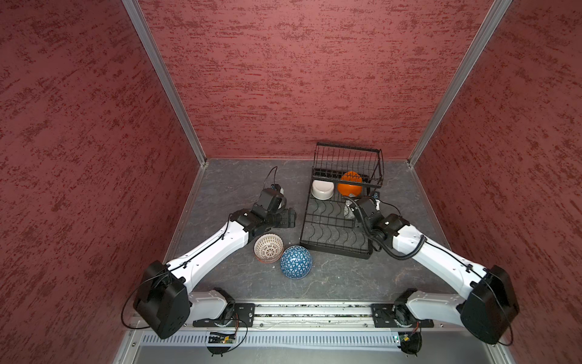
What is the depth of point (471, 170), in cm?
85.5
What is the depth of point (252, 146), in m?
1.203
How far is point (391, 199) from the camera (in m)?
1.078
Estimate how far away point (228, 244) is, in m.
0.510
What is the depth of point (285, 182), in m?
1.139
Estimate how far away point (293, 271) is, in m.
0.824
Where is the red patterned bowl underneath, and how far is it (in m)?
(263, 260), 0.818 m
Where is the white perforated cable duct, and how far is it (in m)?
(389, 338), 0.717 m
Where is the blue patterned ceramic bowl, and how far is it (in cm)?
(296, 261), 84.3 cm
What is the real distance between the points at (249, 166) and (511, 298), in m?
1.080
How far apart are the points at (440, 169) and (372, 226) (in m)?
0.655
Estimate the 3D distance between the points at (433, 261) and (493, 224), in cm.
47.2
